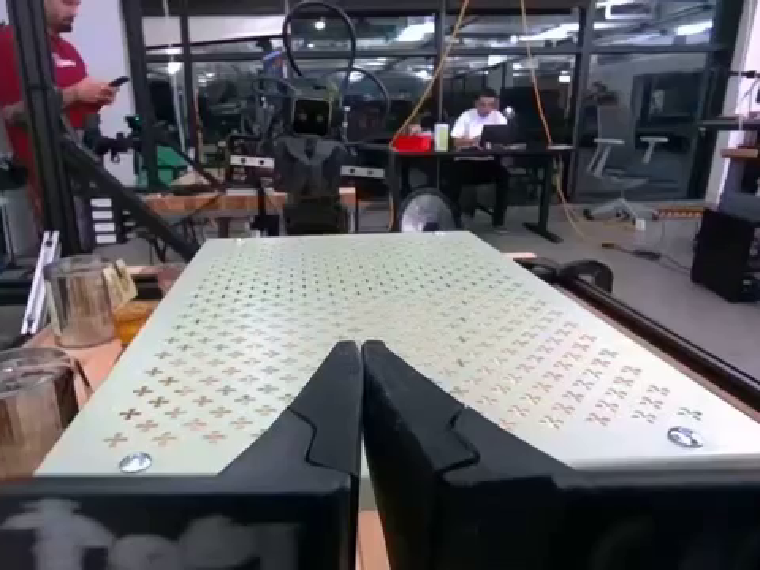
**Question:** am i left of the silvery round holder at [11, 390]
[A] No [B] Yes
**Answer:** A

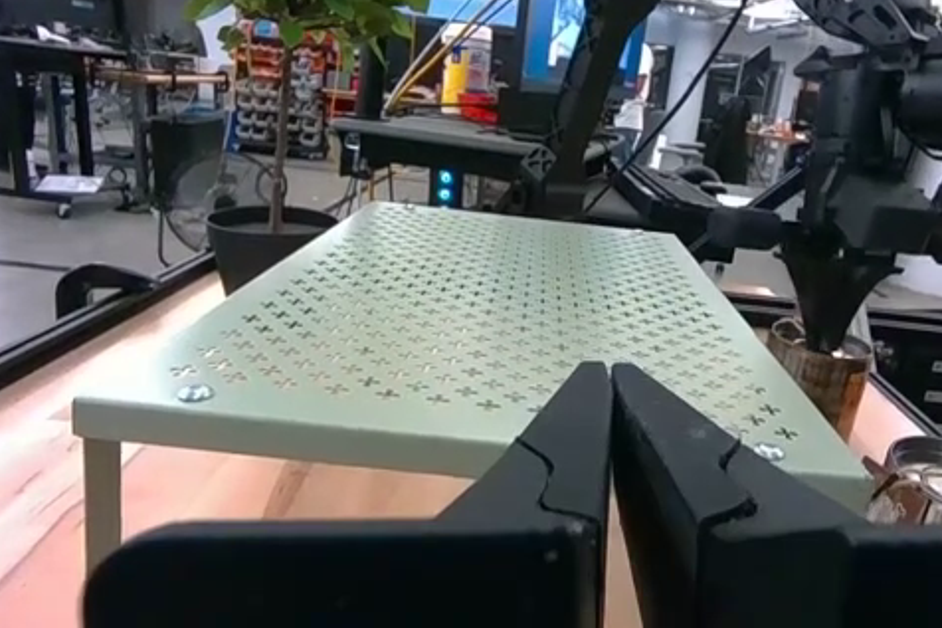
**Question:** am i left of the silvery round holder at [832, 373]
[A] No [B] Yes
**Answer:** B

